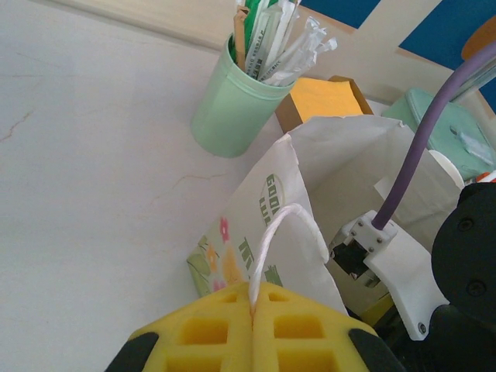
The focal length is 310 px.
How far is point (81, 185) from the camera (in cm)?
36.8
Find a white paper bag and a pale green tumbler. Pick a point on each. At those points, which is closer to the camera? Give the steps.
White paper bag: pixel (333, 166), depth ≈ 25.7 cm
Pale green tumbler: pixel (238, 104), depth ≈ 39.2 cm
Comparison: 25.7 < 39.2
Answer: white paper bag
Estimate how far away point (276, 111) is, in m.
0.588
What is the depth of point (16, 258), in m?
0.306
